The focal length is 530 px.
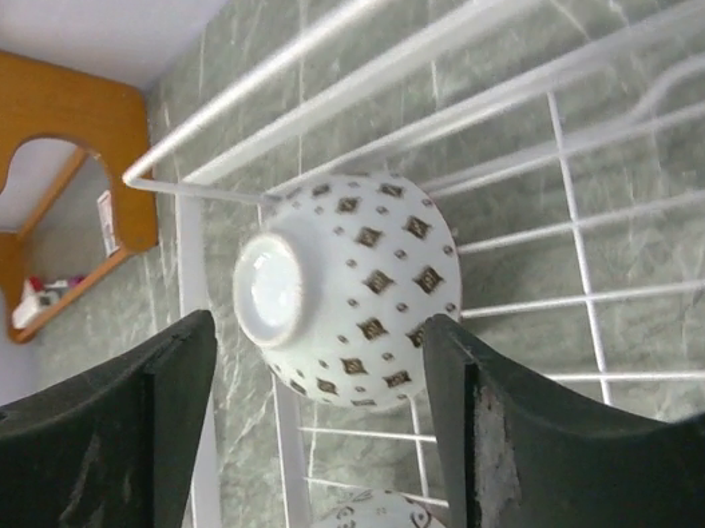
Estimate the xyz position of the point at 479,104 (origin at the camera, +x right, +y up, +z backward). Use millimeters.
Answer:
(65, 82, -270)

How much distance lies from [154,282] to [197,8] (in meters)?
0.265

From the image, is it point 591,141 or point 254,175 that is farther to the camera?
point 254,175

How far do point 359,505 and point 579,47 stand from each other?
0.227 m

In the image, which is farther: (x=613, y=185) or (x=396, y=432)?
(x=396, y=432)

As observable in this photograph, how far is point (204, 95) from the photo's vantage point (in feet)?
1.553

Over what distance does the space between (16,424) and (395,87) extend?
0.285 m

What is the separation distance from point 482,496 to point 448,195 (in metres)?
0.204

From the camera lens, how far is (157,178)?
538mm

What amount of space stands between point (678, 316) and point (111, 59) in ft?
1.728

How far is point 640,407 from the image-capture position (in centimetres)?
21.3

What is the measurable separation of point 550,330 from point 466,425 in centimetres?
15.0

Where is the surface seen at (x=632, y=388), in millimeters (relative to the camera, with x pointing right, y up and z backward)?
(113, -50, -215)

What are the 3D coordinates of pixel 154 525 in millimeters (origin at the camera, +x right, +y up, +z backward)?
(-36, -47, -94)

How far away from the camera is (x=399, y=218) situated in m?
0.212

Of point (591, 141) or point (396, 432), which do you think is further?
point (396, 432)

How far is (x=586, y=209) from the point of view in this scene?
230 millimetres

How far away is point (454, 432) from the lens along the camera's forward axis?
0.116 meters

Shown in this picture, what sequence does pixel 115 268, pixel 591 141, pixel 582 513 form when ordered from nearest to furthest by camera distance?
pixel 582 513 → pixel 591 141 → pixel 115 268

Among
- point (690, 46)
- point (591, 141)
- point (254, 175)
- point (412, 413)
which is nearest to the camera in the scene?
point (690, 46)

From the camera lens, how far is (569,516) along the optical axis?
64 mm

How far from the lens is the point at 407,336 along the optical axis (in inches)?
8.06

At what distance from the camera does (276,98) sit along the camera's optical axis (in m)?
0.394
